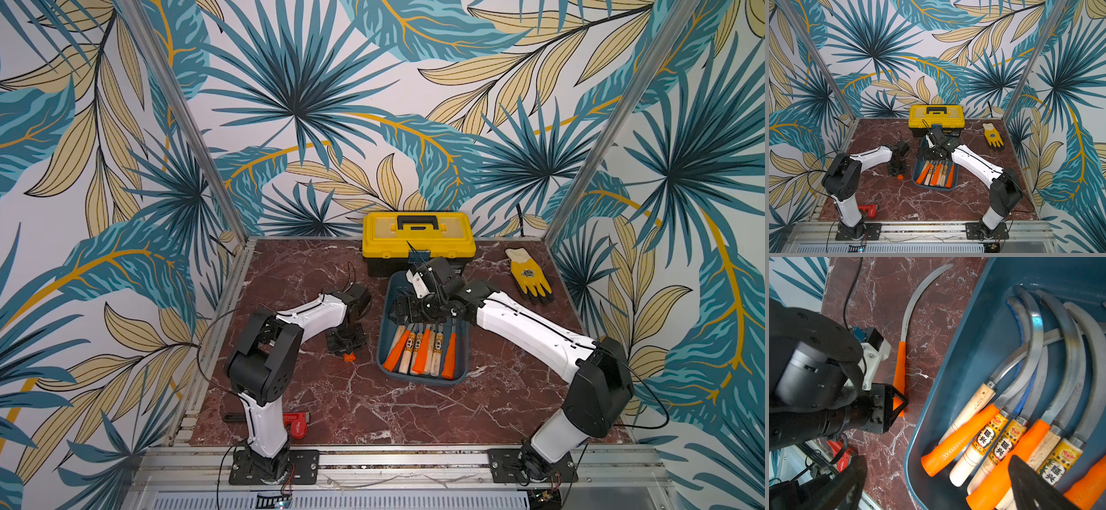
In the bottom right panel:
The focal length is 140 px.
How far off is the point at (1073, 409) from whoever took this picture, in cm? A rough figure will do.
18 cm

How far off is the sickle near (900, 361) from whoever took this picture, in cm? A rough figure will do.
29 cm

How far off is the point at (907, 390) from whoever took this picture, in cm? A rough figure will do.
30 cm

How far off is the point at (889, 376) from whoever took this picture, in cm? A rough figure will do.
32 cm

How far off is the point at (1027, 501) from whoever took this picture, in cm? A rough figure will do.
8 cm

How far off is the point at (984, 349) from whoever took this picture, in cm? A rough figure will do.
23 cm

